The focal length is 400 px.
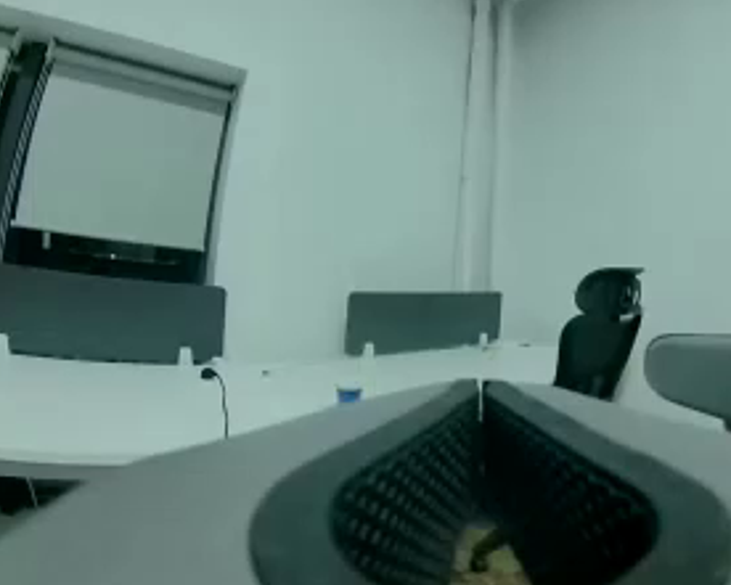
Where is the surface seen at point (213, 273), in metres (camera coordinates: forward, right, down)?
(1.433, -0.529, -0.051)

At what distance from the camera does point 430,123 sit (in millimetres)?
1774

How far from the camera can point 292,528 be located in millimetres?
65

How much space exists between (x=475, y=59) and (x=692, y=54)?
112.6cm

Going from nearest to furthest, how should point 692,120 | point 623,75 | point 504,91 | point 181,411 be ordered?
point 181,411 → point 692,120 → point 623,75 → point 504,91

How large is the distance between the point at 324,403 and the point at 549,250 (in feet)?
4.403

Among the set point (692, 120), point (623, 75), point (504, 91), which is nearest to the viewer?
point (692, 120)

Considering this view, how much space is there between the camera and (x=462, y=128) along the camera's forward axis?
73.67 inches

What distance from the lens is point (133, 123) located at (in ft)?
4.486

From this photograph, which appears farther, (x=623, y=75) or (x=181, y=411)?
(x=623, y=75)

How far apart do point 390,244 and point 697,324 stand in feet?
4.375

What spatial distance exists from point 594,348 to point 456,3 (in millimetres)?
1900

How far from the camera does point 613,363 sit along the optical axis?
1355 millimetres

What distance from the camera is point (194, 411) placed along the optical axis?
0.974m

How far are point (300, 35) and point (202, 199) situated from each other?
2.474 feet

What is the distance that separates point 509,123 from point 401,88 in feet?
2.320

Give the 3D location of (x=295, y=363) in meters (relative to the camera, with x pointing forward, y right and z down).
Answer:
(1.473, -0.246, 0.251)

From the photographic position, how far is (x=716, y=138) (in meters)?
1.107

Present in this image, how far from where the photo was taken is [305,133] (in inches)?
59.25

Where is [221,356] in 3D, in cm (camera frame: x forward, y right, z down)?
(136.8, -47.0, 21.4)

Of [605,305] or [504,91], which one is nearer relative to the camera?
[605,305]

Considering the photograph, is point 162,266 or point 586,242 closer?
point 162,266

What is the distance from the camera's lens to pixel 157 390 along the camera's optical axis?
3.498 ft
